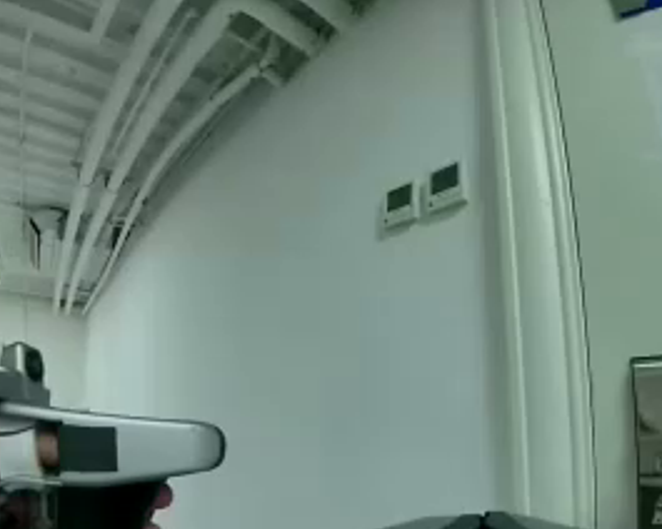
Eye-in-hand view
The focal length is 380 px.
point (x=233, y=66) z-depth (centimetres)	154.0
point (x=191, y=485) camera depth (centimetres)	140.4
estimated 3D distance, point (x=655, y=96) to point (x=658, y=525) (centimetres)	60.5
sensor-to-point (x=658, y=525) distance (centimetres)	26.4
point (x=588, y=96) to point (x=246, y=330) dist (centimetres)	104.3
